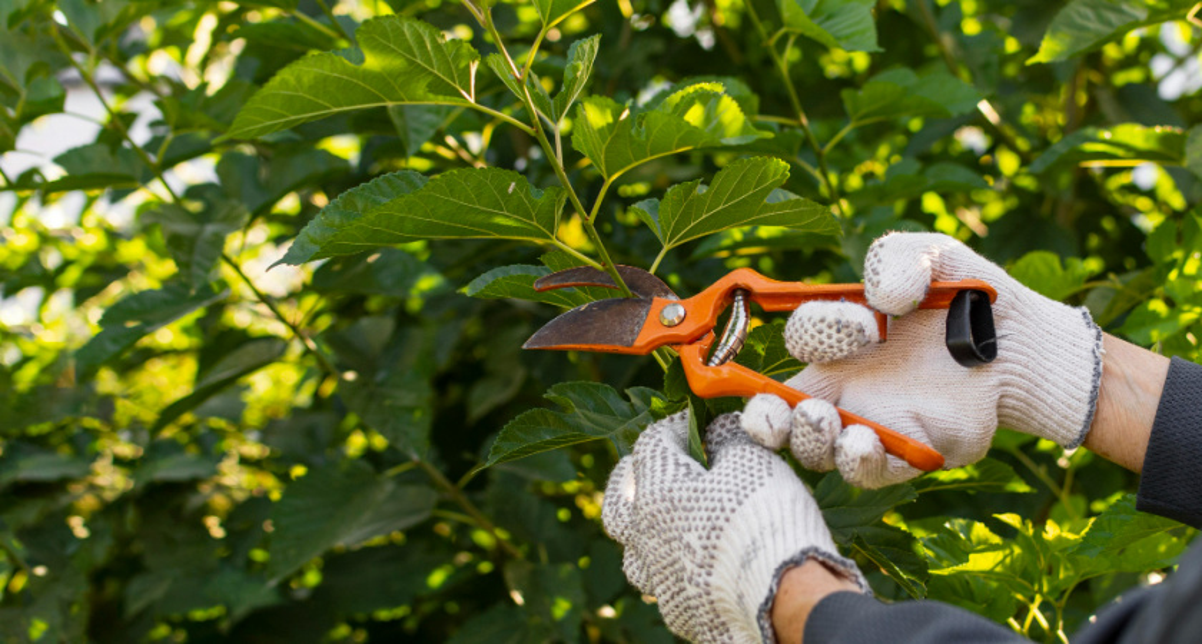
[request] depth of the white knitted glove at [926, 368]
(in cm)
[reply] 58.9 centimeters.
[request] Based on this photo, what's the distance between the pruning shears at [737, 292] and the green leaf at [432, 213] (cm)?
[reply] 14.0 centimeters.
[request] Depth of the green leaf at [432, 213] from the viewer (cm)?
[reply] 56.2 centimeters.
[request] Depth to the pruning shears, please. (in cm)
[reply] 58.5 centimeters.
[request] What is the distance between the camera and the curved metal blade at [606, 281] (cm)?
[reply] 59.8 centimeters.
[request] What distance is there between the curved metal blade at [606, 281] and the white knitted glove at [926, 368] (cm)?
[reply] 15.0 centimeters.
